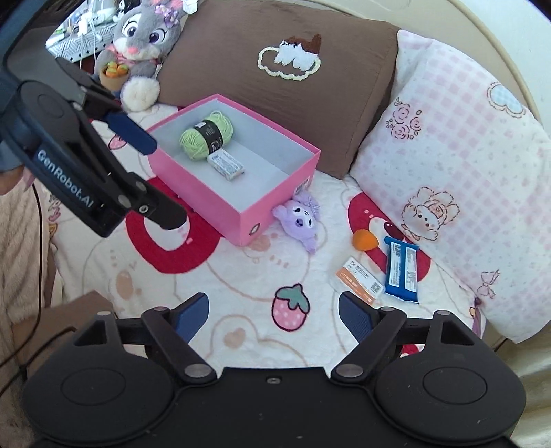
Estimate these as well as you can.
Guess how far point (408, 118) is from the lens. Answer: 38.1 cm
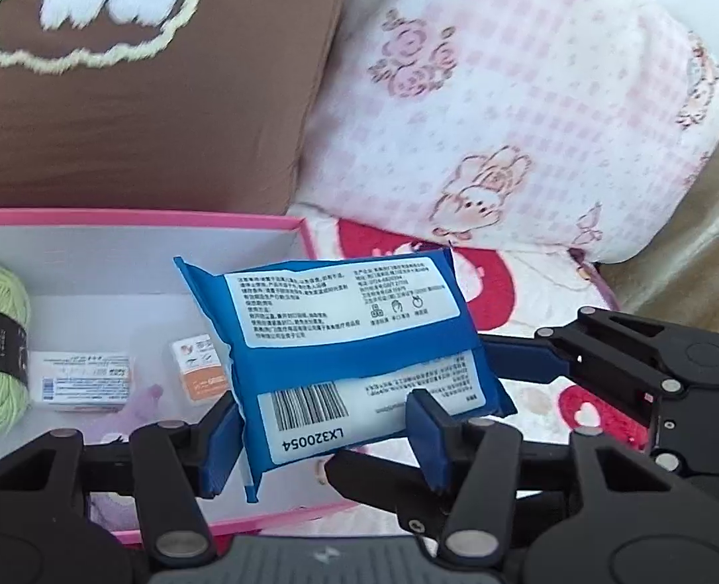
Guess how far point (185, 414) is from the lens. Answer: 34.4 cm
